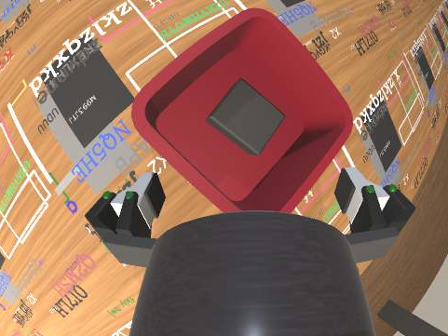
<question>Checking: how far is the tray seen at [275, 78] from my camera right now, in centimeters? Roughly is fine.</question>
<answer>I'd say 13 centimeters.</answer>
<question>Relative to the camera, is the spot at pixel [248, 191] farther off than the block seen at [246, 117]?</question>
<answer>Yes</answer>
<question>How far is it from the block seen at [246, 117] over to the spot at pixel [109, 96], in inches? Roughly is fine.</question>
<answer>roughly 4 inches</answer>
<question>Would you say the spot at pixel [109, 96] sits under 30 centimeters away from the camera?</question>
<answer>Yes</answer>
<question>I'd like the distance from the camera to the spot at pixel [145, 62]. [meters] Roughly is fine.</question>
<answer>Approximately 0.12 meters.</answer>
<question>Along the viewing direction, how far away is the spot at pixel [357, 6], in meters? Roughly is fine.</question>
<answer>The spot at pixel [357, 6] sits about 0.16 meters away.</answer>
